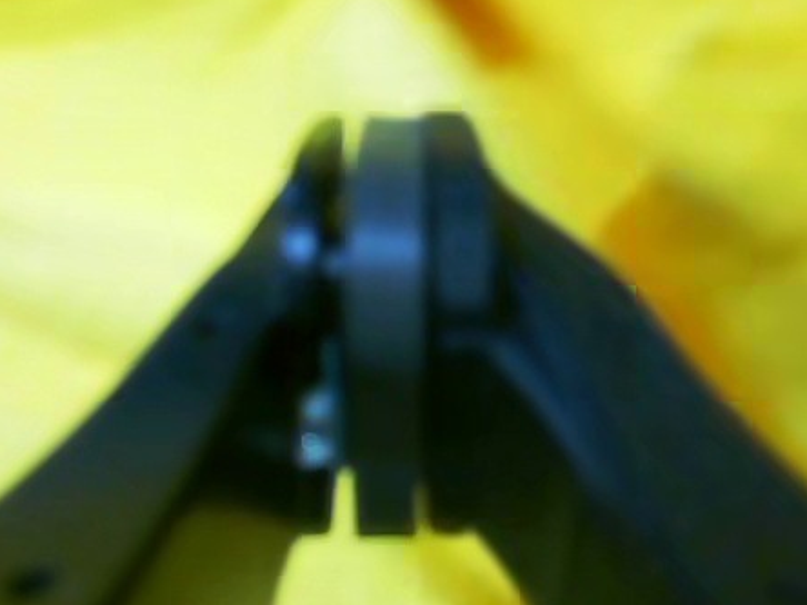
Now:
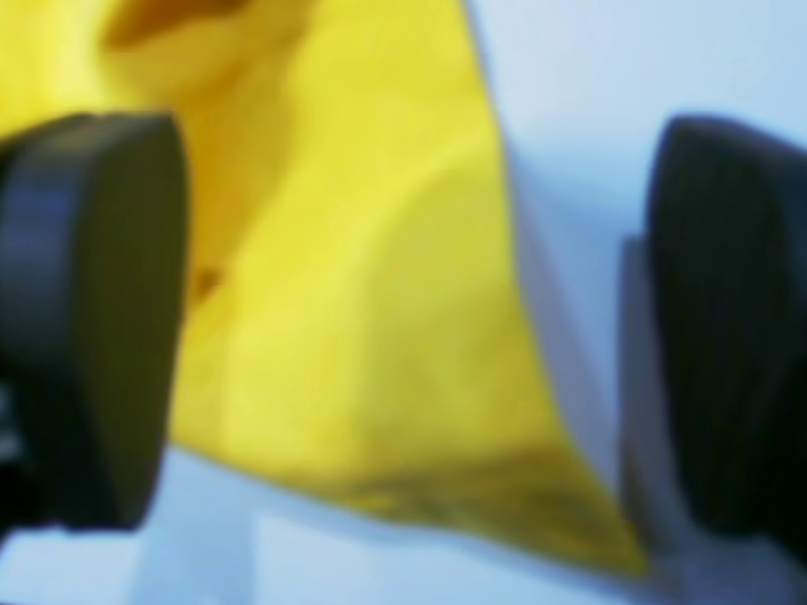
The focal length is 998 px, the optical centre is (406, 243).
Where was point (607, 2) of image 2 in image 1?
out of view
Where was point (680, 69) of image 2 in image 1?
out of view
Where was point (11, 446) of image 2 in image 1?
on the gripper
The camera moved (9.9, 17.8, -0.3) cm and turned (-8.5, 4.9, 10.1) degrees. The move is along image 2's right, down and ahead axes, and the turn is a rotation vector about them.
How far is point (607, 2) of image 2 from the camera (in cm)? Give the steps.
In image 1: out of view, so can't triangulate
Depth by eye ≈ 13.5 cm
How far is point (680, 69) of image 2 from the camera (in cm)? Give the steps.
In image 1: out of view, so can't triangulate
Depth by eye ≈ 13.3 cm
